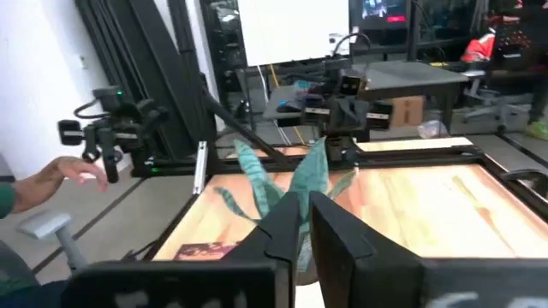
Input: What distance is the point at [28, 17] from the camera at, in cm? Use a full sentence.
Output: Relative to the camera, the point at [28, 17] sits at a depth of 220.6 cm.
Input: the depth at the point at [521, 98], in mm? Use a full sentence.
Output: The camera sees the point at [521, 98] at a depth of 2872 mm.
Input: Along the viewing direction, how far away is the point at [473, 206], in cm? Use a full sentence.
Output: The depth of the point at [473, 206] is 55.5 cm.
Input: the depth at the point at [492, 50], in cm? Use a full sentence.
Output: From the lens, the point at [492, 50] is about 190.4 cm away.
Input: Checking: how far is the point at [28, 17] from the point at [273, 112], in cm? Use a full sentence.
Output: Taking depth into account, the point at [28, 17] and the point at [273, 112] are 244.6 cm apart.
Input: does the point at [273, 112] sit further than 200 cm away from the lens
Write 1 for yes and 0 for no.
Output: 0
